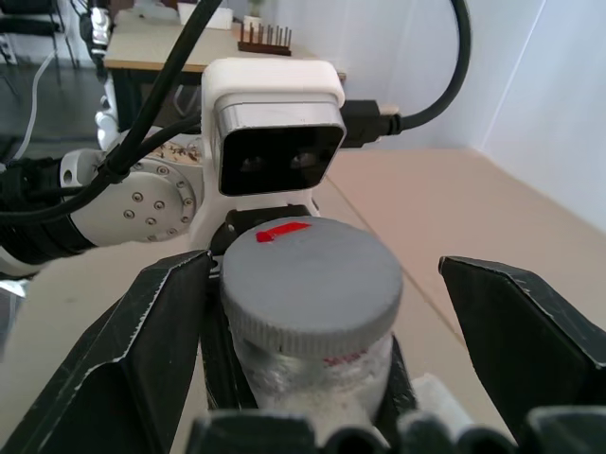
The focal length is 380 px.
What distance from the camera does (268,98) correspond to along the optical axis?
0.114m

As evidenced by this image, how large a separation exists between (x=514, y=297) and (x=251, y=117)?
0.081 m

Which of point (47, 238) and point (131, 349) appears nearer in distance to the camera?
point (131, 349)

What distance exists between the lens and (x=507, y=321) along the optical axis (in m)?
0.075

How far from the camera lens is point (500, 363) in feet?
0.253

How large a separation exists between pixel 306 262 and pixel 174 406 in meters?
0.044

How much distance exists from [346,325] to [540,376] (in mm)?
36

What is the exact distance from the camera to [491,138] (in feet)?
2.756

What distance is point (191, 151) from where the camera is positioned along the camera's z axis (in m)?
0.201

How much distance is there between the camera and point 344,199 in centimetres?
58.5

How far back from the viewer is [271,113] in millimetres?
111

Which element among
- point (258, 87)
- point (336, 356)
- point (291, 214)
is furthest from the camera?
point (291, 214)

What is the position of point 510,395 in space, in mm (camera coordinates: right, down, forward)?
(43, 34, 75)

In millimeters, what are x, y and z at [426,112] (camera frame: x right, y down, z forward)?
(51, -46, 150)

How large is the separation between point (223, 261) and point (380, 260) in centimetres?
4.1

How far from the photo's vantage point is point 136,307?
0.214 ft

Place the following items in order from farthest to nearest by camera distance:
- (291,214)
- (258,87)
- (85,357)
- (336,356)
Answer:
(291,214) > (258,87) > (336,356) > (85,357)

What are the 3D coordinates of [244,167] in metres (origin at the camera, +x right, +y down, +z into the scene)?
(-0.018, -0.019, 0.123)

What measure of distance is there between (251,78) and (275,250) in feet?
0.174

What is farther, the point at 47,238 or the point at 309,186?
the point at 47,238

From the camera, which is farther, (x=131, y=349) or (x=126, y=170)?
(x=126, y=170)

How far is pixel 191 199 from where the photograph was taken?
20.9cm

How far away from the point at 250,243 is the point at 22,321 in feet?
1.015
